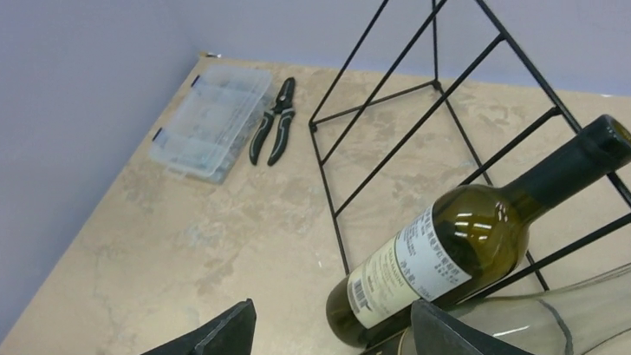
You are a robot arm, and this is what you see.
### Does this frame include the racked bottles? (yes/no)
yes

